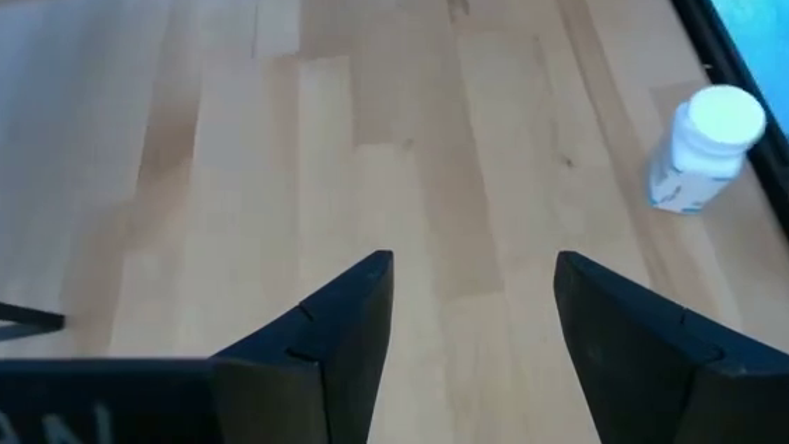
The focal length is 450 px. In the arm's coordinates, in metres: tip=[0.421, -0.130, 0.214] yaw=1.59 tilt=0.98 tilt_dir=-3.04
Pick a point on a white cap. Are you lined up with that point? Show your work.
White cap: at (723, 126)
Spot straight below the gripper: (490, 423)
Gap right in the image ≈ 0.138 m
Gap up in the image ≈ 0.128 m
Image right, in the arm's axes = (cos(yaw), sin(yaw)) = (cos(1.59), sin(1.59)) = (-0.019, 1.000)
Image up, in the arm's axes = (-sin(yaw), cos(yaw)) = (-1.000, -0.019)
Move = gap right × image right + gap up × image up = 0.138 × (-0.019, 1.000) + 0.128 × (-1.000, -0.019) = (-0.131, 0.136) m
Goal = tip + move = (0.421, -0.130) + (-0.131, 0.136) = (0.290, 0.006) m
Length of the move = √((-0.131)² + 0.136²) = 0.189 m
Lined up (within 0.02 m)? 0.189 ≥ 0.02, so no
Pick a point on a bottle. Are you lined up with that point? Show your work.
Bottle: at (698, 157)
Spot straight below the gripper: (490, 423)
Gap right in the image ≈ 0.129 m
Gap up in the image ≈ 0.123 m
Image right, in the arm's axes = (cos(yaw), sin(yaw)) = (cos(1.59), sin(1.59)) = (-0.019, 1.000)
Image up, in the arm's axes = (-sin(yaw), cos(yaw)) = (-1.000, -0.019)
Move = gap right × image right + gap up × image up = 0.129 × (-0.019, 1.000) + 0.123 × (-1.000, -0.019) = (-0.125, 0.127) m
Goal = tip + move = (0.421, -0.130) + (-0.125, 0.127) = (0.296, -0.003) m
Length of the move = √((-0.125)² + 0.127²) = 0.178 m
Lined up (within 0.02 m)? 0.178 ≥ 0.02, so no
